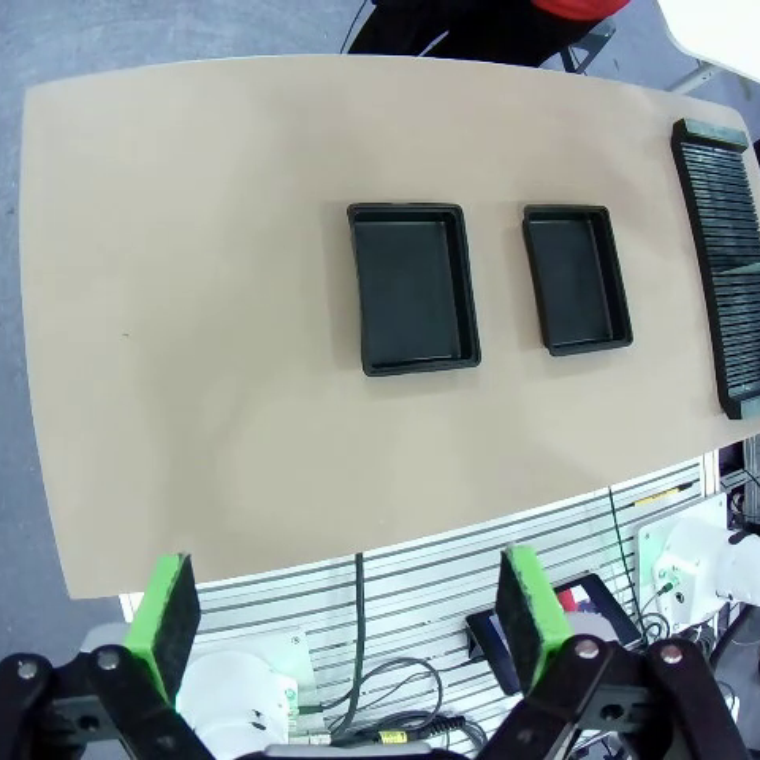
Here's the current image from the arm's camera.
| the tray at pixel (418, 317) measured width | 126 mm |
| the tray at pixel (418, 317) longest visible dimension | 191 mm |
